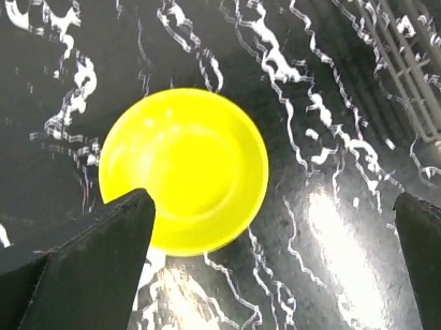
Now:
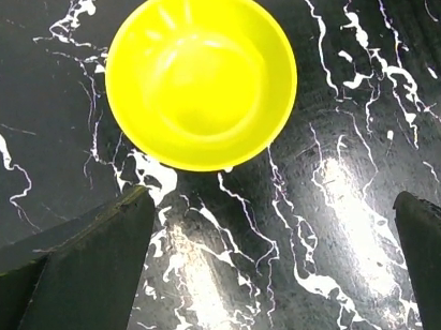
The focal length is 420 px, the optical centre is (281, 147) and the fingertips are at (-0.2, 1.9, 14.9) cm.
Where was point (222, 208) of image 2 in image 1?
[208, 279]
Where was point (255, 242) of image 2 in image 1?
[240, 309]
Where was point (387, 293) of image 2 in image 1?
out of view
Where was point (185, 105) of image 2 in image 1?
[170, 190]
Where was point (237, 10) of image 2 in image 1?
[213, 107]
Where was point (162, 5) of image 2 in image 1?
[147, 109]
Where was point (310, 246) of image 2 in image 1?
[290, 309]
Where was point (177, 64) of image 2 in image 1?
[161, 153]
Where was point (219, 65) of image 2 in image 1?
[199, 153]
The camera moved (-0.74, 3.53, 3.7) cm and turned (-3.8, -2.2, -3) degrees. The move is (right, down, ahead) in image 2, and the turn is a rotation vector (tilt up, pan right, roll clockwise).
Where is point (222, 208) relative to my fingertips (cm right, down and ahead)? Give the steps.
In image 1: (208, 279)
Lens distortion: small
With the camera's turn undone = (208, 279) rotated by (3.8, 2.2, 3) degrees = (220, 245)
Shift in y = 245 - 208 = 37 px
Pixels from centre = 245 - 147 = 98 px
Depth = (focal length · move down - pixels from centre · move ahead) / shift = (420 · 3.53 - 98 · 3.7) / 37 = (1482.6 - 362.6) / 37 = 1120 / 37 = 30.3 cm
Right of the camera = (x - centre x) · depth / focal length = (222 - 281) · 30.3 / 420 = -4.3 cm
Down from the camera = (y - centre y) · depth / focal length = (208 - 147) · 30.3 / 420 = 4.4 cm
From the fingertips = (right, down, depth) - fingertips = (-4.3, 4.4, 30.3) - (-0.2, 1.9, 14.9) = (-4.1, 2.5, 15.4) cm
Between the fingers? no
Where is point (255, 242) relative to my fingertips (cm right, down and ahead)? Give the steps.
In image 1: (240, 309)
Lens distortion: small
With the camera's turn undone = (240, 309) rotated by (3.8, 2.2, 3) degrees = (249, 275)
Shift in y = 275 - 242 = 33 px
Pixels from centre = 275 - 147 = 128 px
Depth = (focal length · move down - pixels from centre · move ahead) / shift = (420 · 3.53 - 128 · 3.7) / 33 = (1482.6 - 473.6) / 33 = 1009 / 33 = 30.6 cm
Right of the camera = (x - centre x) · depth / focal length = (255 - 281) · 30.6 / 420 = -1.9 cm
Down from the camera = (y - centre y) · depth / focal length = (242 - 147) · 30.6 / 420 = 6.9 cm
From the fingertips = (right, down, depth) - fingertips = (-1.9, 6.9, 30.6) - (-0.2, 1.9, 14.9) = (-1.7, 5.0, 15.7) cm
Between the fingers? no
